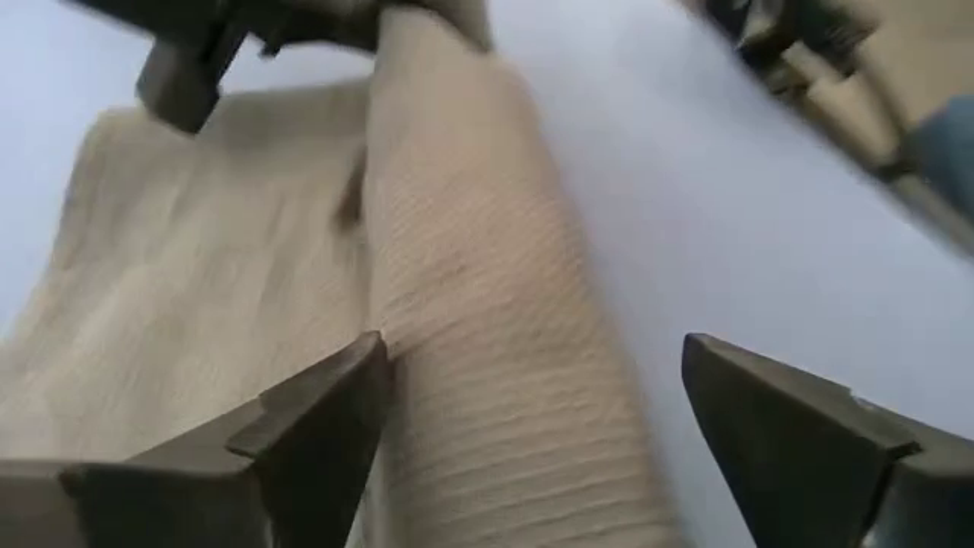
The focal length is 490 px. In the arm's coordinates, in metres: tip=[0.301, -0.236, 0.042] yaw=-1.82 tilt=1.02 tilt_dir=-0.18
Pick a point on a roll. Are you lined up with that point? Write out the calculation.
Roll: at (487, 350)
Going straight down, the gripper lands at: (537, 367)
Offset right in the image: about -0.011 m
Offset up in the image: about 0.003 m
Image right, in the arm's axes = (cos(yaw), sin(yaw)) = (cos(-1.82), sin(-1.82)) = (-0.247, -0.969)
Image up, in the arm's axes = (-sin(yaw), cos(yaw)) = (0.969, -0.247)
Move = offset right * image right + offset up * image up = -0.011 * (-0.247, -0.969) + 0.003 * (0.969, -0.247) = (0.006, 0.010) m
New position = tip + move = (0.301, -0.236) + (0.006, 0.010) = (0.307, -0.226) m
Distance to move = sqrt(0.006^2 + 0.010^2) = 0.012 m
Lined up (within 0.02 m)? 0.012 < 0.02, so yes
